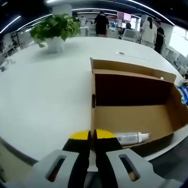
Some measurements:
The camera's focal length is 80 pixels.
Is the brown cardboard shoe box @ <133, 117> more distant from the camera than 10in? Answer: no
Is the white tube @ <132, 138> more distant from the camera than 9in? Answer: no
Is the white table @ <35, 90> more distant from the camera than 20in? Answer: no
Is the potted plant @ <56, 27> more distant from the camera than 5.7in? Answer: yes
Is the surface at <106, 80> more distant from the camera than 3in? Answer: yes
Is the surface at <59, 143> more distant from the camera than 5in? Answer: yes
